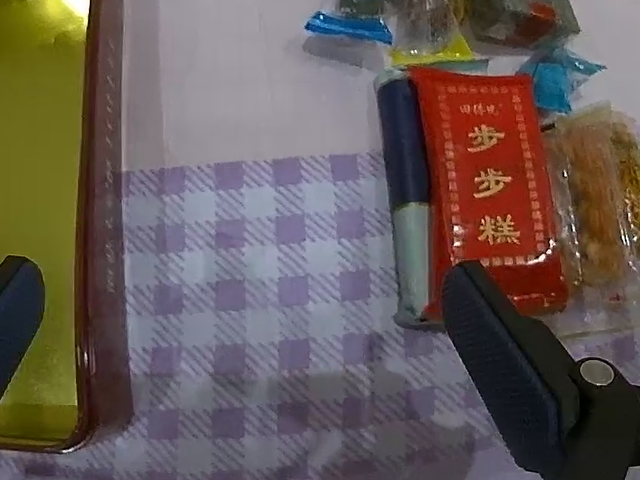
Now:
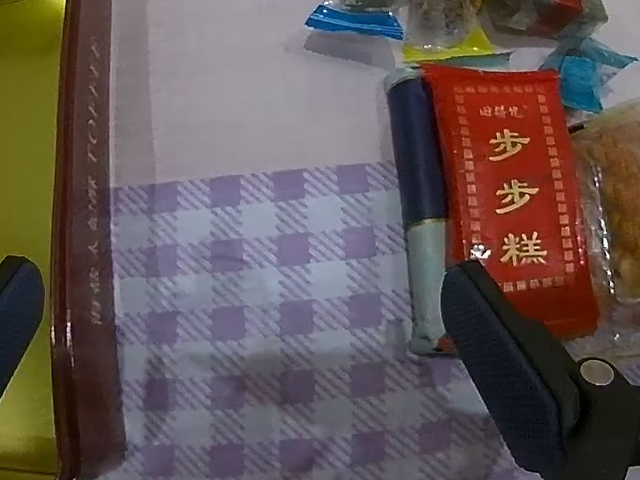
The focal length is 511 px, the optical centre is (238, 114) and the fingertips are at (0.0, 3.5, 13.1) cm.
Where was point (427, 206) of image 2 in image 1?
[412, 192]
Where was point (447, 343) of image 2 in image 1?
[430, 314]
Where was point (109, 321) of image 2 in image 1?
[120, 292]
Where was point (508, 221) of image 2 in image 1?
[484, 205]
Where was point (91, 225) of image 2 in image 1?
[108, 202]
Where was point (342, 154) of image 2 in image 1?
[335, 145]
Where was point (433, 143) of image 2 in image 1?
[418, 137]
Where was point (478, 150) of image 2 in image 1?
[458, 143]
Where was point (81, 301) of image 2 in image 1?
[99, 271]
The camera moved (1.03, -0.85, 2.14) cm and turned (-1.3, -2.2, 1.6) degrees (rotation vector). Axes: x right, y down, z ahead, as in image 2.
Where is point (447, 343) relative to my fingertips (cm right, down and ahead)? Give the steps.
Match in image 1: (430, 314)
Lens distortion: too large to triangulate
Estimated depth ≈ 15.0 cm
Right of the camera ≈ 7.0 cm
Down from the camera ≈ 7.7 cm
Offset = (right, down, depth) - fingertips = (7.0, 7.7, 15.0) - (0.0, 3.5, 13.1) = (7.0, 4.2, 1.9) cm
Is that point where the fingertips would close? no
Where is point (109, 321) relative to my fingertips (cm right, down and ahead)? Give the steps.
Match in image 1: (120, 292)
Lens distortion: too large to triangulate
Estimated depth ≈ 17.7 cm
Right of the camera ≈ -4.9 cm
Down from the camera ≈ 7.8 cm
Offset = (right, down, depth) - fingertips = (-4.9, 7.8, 17.7) - (0.0, 3.5, 13.1) = (-4.9, 4.3, 4.6) cm
Is that point where the fingertips would close? no
